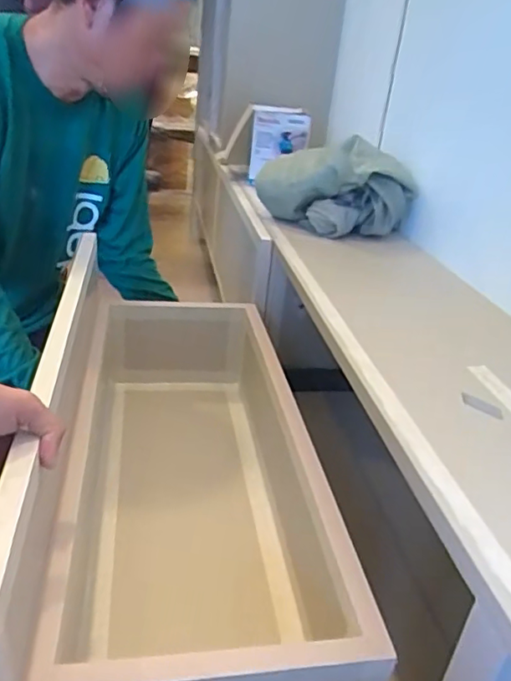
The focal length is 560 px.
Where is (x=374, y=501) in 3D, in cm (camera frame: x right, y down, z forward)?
(18.9, 25.6, 88.9)

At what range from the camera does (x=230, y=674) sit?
0.390 meters

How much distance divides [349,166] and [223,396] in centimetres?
45.6

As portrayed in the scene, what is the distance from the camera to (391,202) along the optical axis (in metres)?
1.035

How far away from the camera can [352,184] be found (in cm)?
99.3

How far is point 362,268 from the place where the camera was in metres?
1.034

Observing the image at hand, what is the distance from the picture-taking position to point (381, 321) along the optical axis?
3.286 ft

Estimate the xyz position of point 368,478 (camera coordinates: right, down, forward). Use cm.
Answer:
(18.3, 22.5, 90.9)

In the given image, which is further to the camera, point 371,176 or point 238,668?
point 371,176

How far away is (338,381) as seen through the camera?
1.087 m

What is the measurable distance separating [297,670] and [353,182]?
796 mm

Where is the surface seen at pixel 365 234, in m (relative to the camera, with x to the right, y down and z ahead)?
(0.210, -0.203, 1.077)

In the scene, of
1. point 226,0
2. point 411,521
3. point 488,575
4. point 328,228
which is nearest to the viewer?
point 488,575

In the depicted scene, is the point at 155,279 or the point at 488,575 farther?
the point at 155,279

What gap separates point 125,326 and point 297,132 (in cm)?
69.6

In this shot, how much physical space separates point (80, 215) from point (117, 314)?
0.231m

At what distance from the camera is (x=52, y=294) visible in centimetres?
108.6

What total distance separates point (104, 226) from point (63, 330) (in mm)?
251

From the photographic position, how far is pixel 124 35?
0.748 metres

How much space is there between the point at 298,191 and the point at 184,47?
1497mm

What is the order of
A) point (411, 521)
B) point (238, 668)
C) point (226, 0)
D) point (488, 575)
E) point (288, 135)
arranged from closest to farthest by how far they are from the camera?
point (488, 575) < point (238, 668) < point (411, 521) < point (288, 135) < point (226, 0)

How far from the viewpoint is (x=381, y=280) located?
101.8cm

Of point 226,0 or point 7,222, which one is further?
point 226,0
